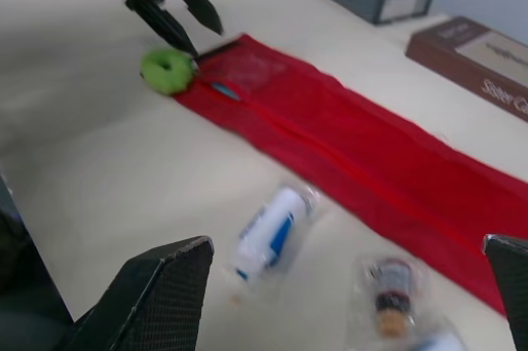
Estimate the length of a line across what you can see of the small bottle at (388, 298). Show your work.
Real size ≈ 2.7 cm
Edges: (376, 299), (409, 297)
Size in pixels = √((409 − 376)² + (299 − 297)²) = 33 px
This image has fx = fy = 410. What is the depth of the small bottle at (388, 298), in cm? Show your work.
Distance = focal length × real size / size in pixels = 410 × 2.7 / 33 = 33.5 cm
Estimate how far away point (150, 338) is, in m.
0.066
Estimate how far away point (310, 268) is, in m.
0.336
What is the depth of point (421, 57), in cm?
60.7
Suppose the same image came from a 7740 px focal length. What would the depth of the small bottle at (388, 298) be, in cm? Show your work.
Distance = focal length × real size / size in pixels = 7740 × 2.7 / 33 = 633.3 cm
